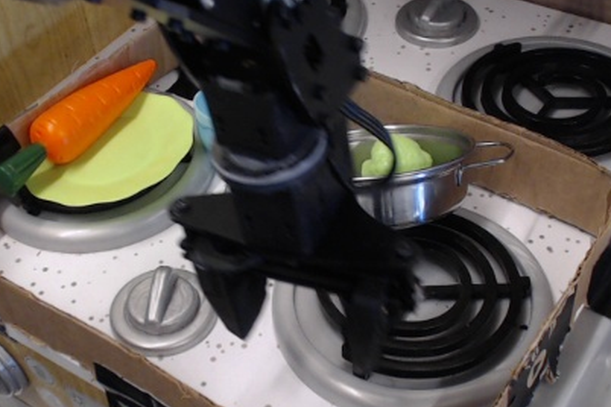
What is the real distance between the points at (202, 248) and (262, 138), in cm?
8.1
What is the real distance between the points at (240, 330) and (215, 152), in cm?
10.6
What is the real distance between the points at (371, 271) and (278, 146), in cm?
6.8
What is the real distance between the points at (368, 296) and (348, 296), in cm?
0.9
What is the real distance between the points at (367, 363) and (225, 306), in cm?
6.2
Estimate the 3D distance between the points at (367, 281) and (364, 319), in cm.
1.5
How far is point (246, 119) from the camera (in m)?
0.293
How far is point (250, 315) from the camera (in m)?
0.397
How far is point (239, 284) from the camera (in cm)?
38.1
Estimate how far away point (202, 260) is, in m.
0.361
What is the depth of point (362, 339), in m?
0.354
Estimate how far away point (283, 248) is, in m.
0.337
